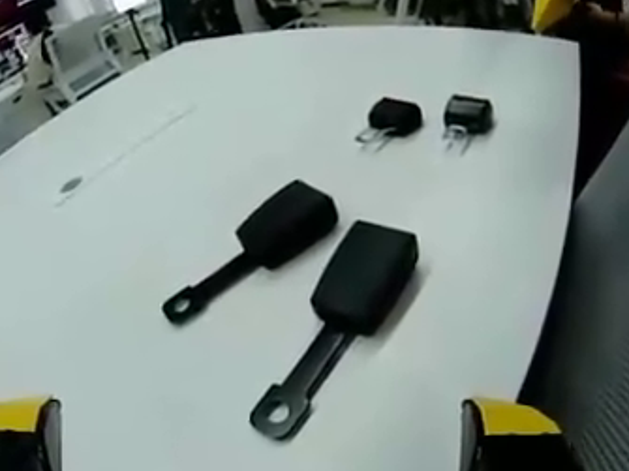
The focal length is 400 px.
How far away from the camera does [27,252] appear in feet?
1.327

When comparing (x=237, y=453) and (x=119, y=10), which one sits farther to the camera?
(x=119, y=10)

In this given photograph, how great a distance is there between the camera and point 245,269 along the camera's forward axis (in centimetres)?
30.6

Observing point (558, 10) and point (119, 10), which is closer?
point (558, 10)

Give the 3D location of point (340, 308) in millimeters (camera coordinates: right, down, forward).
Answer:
(17, 45, 241)

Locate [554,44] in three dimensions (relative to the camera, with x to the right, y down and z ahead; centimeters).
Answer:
(43.5, -31.9, 54.7)

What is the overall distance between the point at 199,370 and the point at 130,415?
0.059 metres

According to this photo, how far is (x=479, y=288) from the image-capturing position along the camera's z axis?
253 millimetres

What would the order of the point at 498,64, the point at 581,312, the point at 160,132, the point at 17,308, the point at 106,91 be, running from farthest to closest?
the point at 106,91
the point at 160,132
the point at 498,64
the point at 17,308
the point at 581,312

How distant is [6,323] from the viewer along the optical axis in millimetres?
313

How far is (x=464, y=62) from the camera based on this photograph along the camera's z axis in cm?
53.7

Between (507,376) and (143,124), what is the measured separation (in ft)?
2.139

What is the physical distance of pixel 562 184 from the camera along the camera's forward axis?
30.5cm

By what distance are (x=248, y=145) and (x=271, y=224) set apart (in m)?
0.199

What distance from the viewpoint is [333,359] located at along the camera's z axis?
0.777 feet

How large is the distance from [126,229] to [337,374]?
0.931 ft

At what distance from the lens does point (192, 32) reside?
2581 millimetres

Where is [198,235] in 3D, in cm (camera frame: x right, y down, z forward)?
(-10.8, 0.1, 36.0)

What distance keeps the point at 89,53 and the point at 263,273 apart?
2.934 metres

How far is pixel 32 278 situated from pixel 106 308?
0.467ft

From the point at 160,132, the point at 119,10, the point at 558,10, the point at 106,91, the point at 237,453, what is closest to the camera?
the point at 237,453

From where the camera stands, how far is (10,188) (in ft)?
1.940
